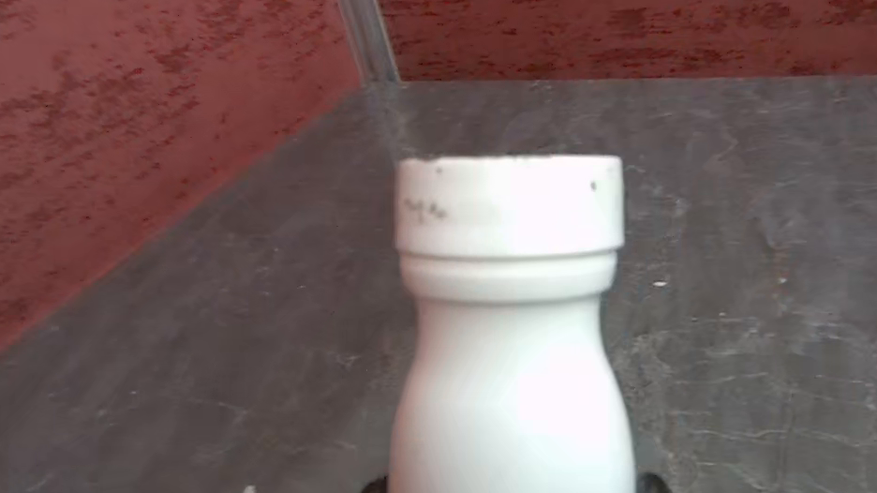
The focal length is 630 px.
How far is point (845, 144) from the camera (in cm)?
44.2
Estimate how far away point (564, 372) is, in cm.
7.7
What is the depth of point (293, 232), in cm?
50.2
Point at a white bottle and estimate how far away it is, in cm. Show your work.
Position in the image: (514, 464)
Edge pixels: (392, 439), (629, 437)
Span in pixels = √((629 - 392)² + (439 - 437)²) = 237 px
True span ≈ 3.0 cm
Depth = focal length × true span / span in pixels = 630 × 3.0 / 237 = 8.0 cm
